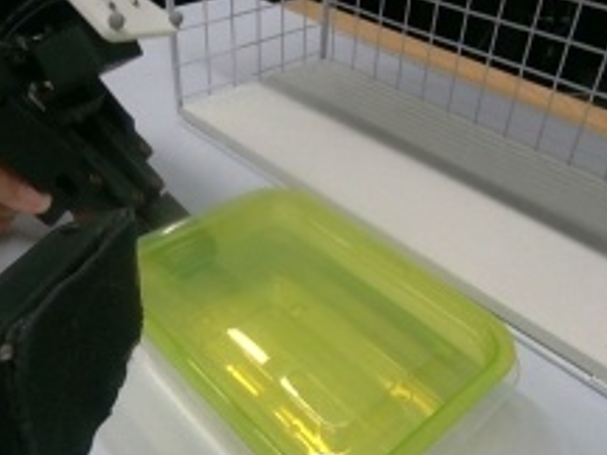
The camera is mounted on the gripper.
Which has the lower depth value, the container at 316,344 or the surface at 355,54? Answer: The container at 316,344.
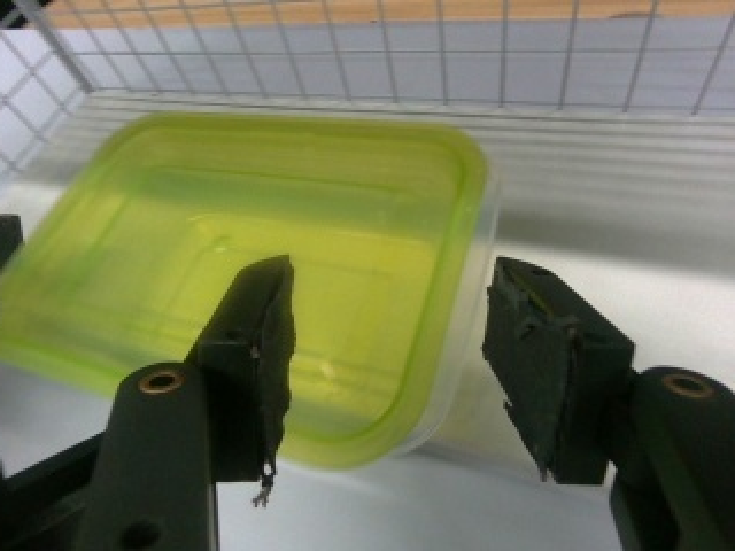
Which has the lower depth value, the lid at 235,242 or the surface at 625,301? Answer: The surface at 625,301.
